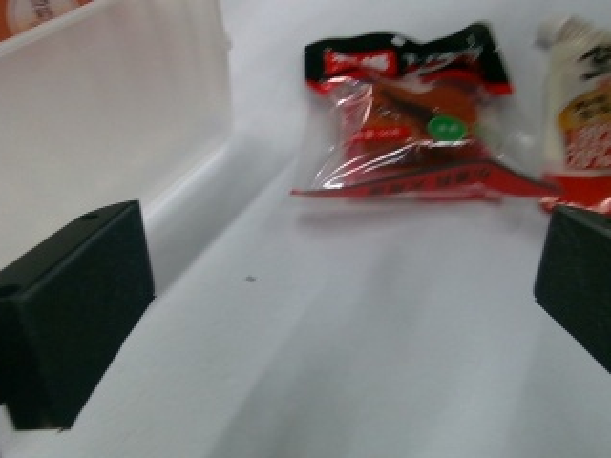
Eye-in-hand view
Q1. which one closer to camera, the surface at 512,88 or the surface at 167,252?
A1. the surface at 167,252

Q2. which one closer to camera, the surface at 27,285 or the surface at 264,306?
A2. the surface at 27,285

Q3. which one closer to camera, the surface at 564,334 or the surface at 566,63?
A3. the surface at 564,334

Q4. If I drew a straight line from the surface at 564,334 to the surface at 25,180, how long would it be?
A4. about 7.7 inches

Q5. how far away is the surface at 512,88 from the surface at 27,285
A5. about 9.5 inches

